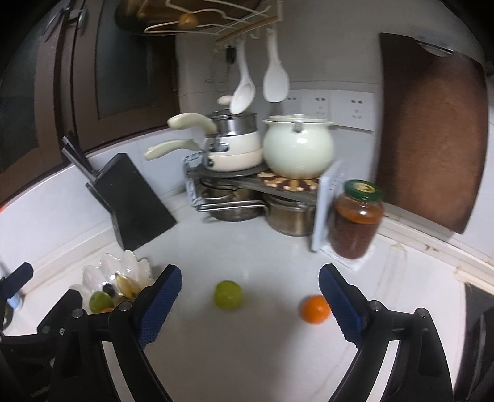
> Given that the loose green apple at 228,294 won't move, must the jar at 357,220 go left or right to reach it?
Left.
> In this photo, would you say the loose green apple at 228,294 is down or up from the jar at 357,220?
Down.
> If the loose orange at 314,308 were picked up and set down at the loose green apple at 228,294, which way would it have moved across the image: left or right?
Left.
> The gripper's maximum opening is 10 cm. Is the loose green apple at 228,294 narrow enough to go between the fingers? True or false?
True.
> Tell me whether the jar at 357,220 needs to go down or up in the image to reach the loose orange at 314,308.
Down.
